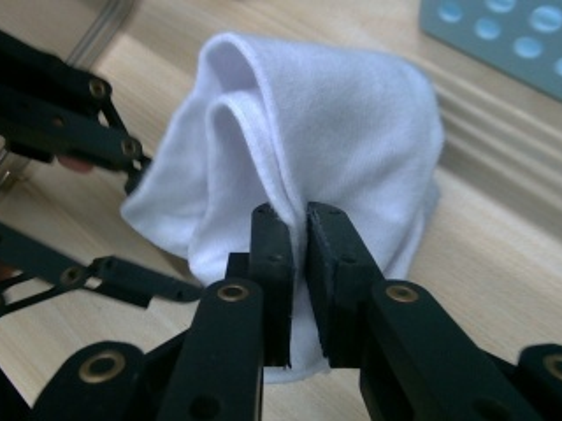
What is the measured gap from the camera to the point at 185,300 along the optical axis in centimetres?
12.7

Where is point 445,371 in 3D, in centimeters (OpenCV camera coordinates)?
(2.2, 2.1, 5.2)

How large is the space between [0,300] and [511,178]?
0.183 metres

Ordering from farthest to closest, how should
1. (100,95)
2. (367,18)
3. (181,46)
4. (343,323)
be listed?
(181,46)
(367,18)
(100,95)
(343,323)

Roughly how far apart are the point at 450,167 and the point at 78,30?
8.37 inches

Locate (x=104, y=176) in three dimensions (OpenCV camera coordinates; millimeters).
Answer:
(-91, -18, 193)

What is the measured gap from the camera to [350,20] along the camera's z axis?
0.178 m

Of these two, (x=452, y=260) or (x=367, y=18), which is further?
(x=367, y=18)

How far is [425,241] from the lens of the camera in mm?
153

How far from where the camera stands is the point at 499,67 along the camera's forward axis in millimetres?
155

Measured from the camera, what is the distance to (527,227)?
147 millimetres

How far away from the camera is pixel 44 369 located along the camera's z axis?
180 mm

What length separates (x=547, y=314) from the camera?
140mm

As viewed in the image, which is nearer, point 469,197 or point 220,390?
point 220,390

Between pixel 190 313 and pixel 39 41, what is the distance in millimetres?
187

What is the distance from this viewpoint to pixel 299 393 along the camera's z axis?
15.3cm

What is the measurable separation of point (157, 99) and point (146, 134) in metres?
0.019

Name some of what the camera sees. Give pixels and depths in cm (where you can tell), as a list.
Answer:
- light wooden worktop (508, 290): 14.4 cm
- white cloth (331, 123)
- perforated blue basket (543, 53): 13.4 cm
